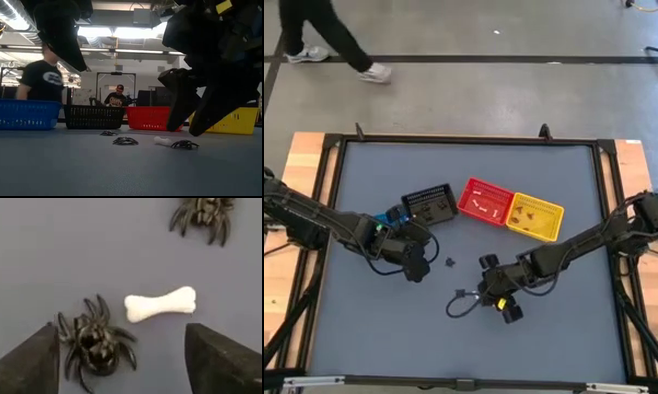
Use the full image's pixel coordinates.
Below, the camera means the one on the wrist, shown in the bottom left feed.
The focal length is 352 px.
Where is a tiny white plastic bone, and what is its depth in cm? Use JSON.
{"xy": [161, 304], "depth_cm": 12.4}
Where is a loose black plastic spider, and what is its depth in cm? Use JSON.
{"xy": [96, 344], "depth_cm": 12.1}
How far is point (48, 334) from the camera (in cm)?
9.7
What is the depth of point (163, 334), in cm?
12.4
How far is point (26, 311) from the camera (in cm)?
12.6
